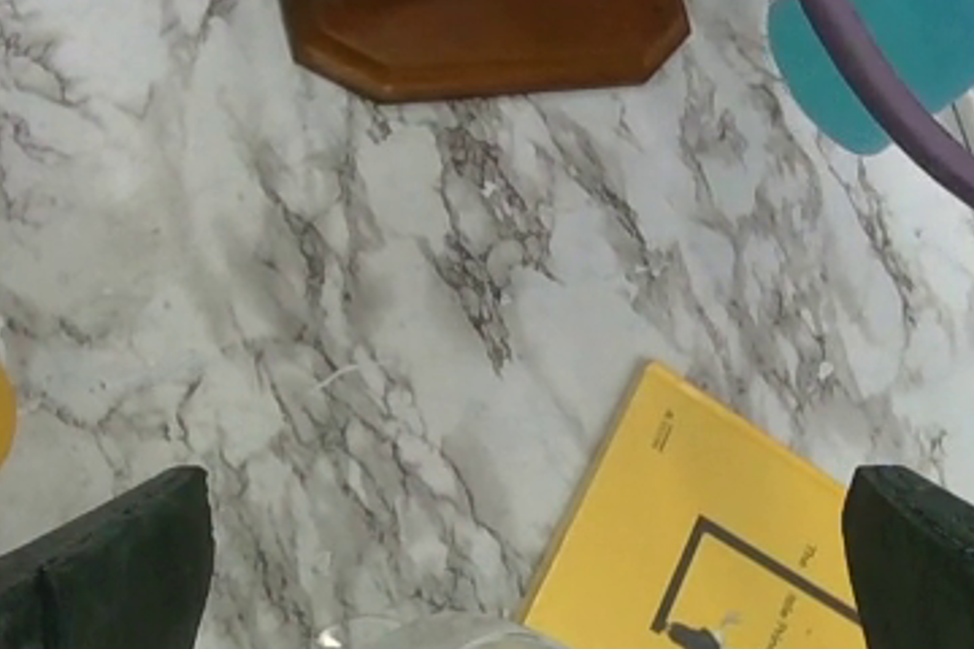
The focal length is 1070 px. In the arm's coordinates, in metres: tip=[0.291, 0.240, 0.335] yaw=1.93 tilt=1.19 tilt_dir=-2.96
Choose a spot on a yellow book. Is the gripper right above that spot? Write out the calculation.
Yellow book: at (696, 580)
Going straight down, the gripper lands at: (233, 595)
Gap right in the image ≈ 0.206 m
Gap up in the image ≈ 0.008 m
Image right, in the arm's axes = (cos(yaw), sin(yaw)) = (cos(1.93), sin(1.93)) = (-0.352, 0.936)
Image up, in the arm's axes = (-sin(yaw), cos(yaw)) = (-0.936, -0.352)
Move = gap right × image right + gap up × image up = 0.206 × (-0.352, 0.936) + 0.008 × (-0.936, -0.352) = (-0.080, 0.190) m
Goal = tip + move = (0.291, 0.240) + (-0.080, 0.190) = (0.211, 0.430) m
Length of the move = √((-0.080)² + 0.190²) = 0.206 m
Lined up (within 0.02 m)? 0.206 ≥ 0.02, so no
